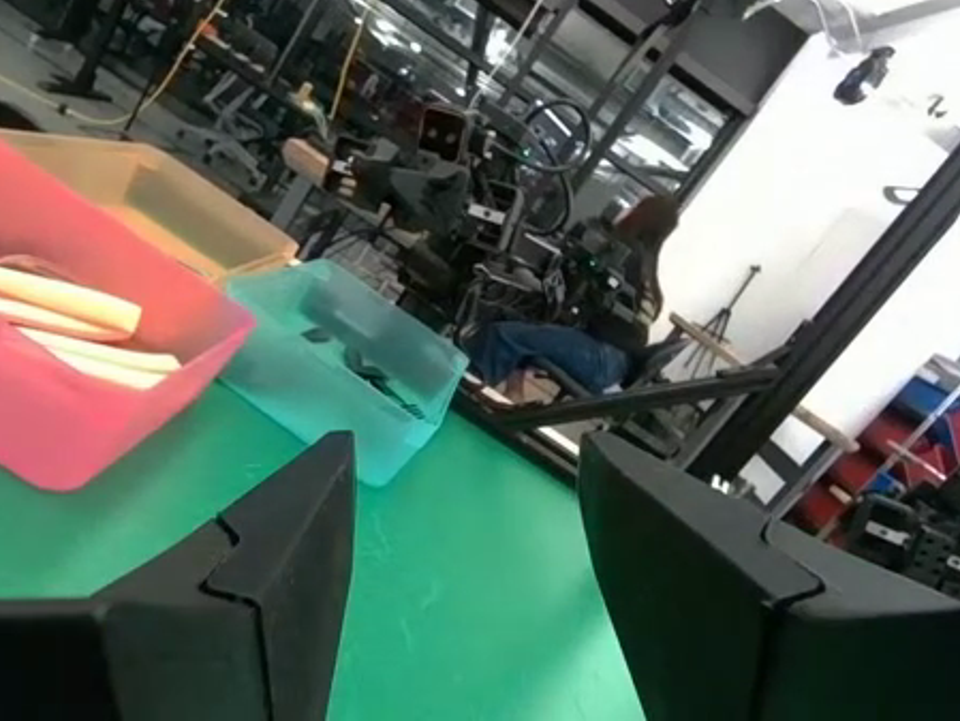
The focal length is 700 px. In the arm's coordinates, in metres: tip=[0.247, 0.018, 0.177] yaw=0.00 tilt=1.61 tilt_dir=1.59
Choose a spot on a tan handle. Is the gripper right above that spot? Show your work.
Tan handle: at (95, 307)
Spot straight below the gripper: below the picture
Offset right in the picture ~ -0.143 m
Offset up in the picture ~ 0.340 m
Picture right, in the arm's axes = (cos(yaw), sin(yaw)) = (cos(0.00), sin(0.00)) = (1.000, 0.000)
Picture up, in the arm's axes = (-sin(yaw), cos(yaw)) = (0.000, 1.000)
Move = offset right * picture right + offset up * picture up = -0.143 * (1.000, 0.000) + 0.340 * (0.000, 1.000) = (-0.143, 0.340) m
New position = tip + move = (0.247, 0.018) + (-0.143, 0.340) = (0.104, 0.358) m
Length of the move = sqrt((-0.143)**2 + 0.340**2) = 0.369 m
Lined up (within 0.02 m)? 0.369 >= 0.02, so no
